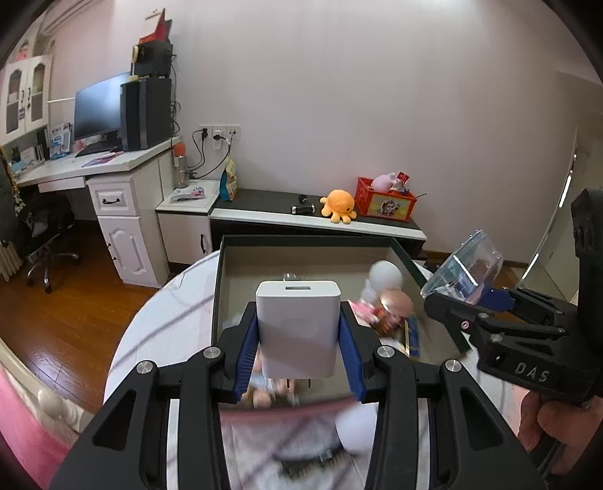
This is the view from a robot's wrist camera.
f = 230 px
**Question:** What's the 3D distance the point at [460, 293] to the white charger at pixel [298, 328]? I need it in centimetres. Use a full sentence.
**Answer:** The vector from the point at [460, 293] to the white charger at pixel [298, 328] has a length of 11 cm.

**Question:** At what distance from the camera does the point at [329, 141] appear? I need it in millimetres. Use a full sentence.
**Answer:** In camera coordinates, the point at [329, 141] has a depth of 1230 mm.

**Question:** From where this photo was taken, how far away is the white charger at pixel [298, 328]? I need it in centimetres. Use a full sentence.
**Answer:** The camera sees the white charger at pixel [298, 328] at a depth of 10 cm.

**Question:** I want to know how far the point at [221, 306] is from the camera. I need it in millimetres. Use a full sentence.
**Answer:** The depth of the point at [221, 306] is 253 mm.

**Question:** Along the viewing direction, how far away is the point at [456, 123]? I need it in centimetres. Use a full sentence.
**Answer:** The point at [456, 123] has a depth from the camera of 111 cm.

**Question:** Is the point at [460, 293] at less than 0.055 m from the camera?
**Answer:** No

